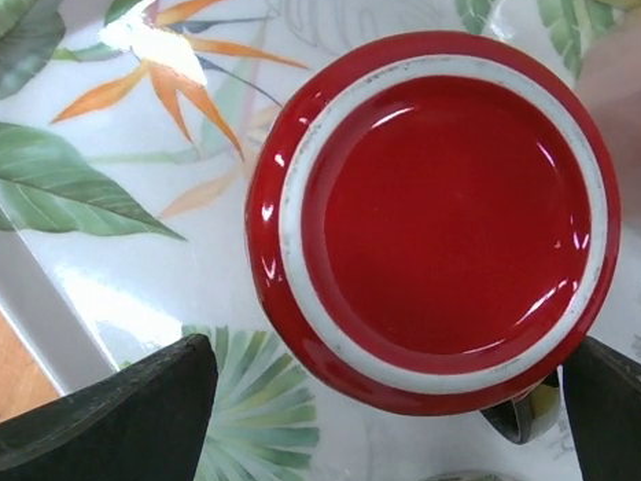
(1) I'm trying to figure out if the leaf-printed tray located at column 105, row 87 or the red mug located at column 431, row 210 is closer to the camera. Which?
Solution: It's the red mug.
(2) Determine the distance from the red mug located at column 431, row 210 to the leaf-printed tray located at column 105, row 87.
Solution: Close to 12.4cm.
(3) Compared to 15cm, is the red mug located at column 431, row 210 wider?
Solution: no
